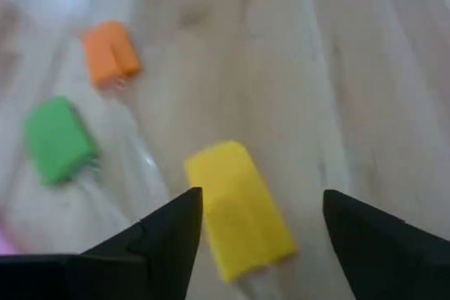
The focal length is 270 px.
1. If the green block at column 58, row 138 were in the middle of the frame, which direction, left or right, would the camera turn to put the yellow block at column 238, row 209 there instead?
right
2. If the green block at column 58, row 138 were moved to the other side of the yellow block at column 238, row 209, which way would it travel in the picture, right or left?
right
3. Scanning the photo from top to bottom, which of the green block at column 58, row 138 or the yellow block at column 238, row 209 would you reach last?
the yellow block
